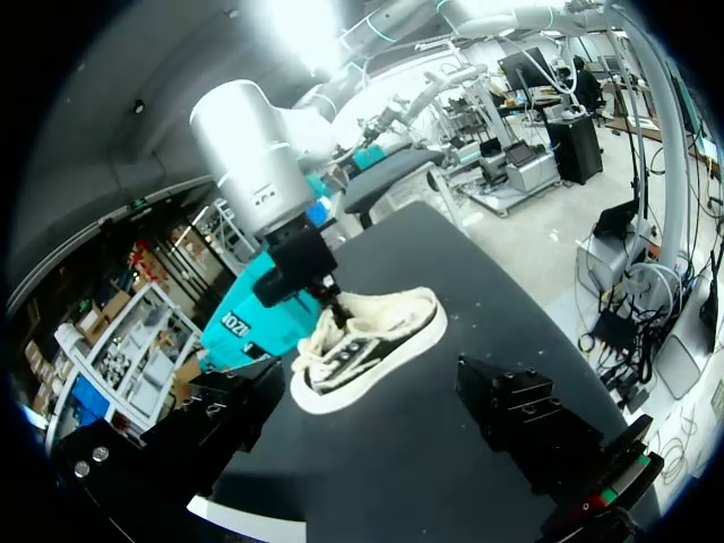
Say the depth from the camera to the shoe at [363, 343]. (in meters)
About 0.286 meters.

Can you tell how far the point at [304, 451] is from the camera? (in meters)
Somewhere near 0.282 meters.

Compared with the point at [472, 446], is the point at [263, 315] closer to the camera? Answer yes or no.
No.

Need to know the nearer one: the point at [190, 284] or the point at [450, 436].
The point at [450, 436] is nearer.

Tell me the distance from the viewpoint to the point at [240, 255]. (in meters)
Roughly 3.816 meters from the viewpoint.

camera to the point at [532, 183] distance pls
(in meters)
It's about 1.471 meters away.

